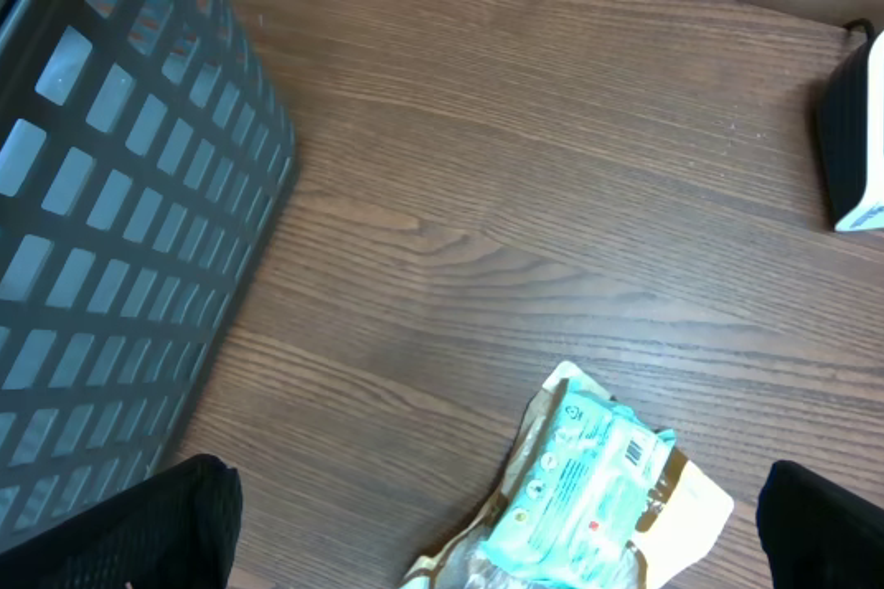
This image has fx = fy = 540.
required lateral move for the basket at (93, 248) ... left
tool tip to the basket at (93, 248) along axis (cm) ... 14
